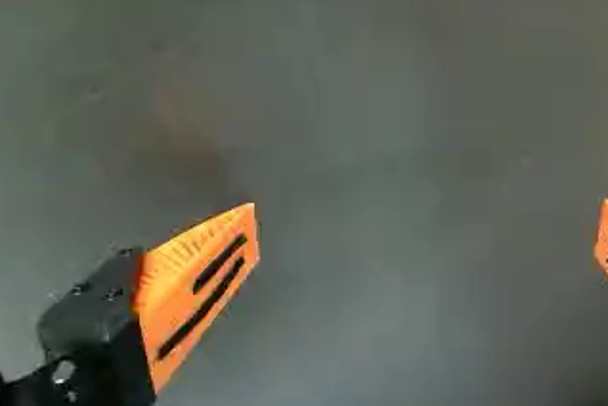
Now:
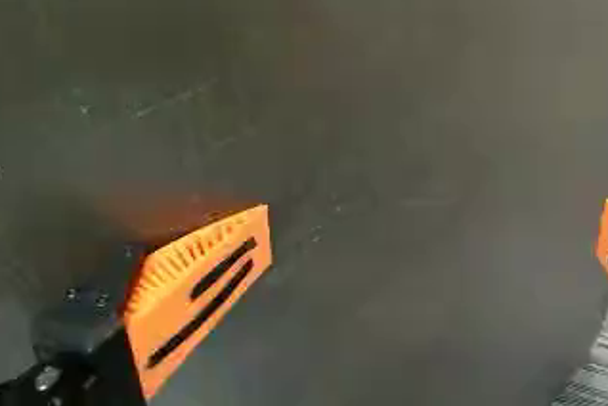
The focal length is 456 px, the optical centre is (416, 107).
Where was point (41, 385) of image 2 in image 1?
on the gripper
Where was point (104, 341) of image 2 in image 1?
on the gripper
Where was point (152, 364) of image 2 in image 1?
on the gripper
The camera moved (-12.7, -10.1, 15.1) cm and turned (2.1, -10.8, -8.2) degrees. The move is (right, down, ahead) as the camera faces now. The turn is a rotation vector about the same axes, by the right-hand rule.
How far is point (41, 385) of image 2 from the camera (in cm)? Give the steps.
Same point in image 1: it moves with the camera, so can't triangulate
Estimated depth: about 9.7 cm
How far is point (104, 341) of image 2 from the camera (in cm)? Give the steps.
Same point in image 1: it moves with the camera, so can't triangulate
Estimated depth: about 11.0 cm
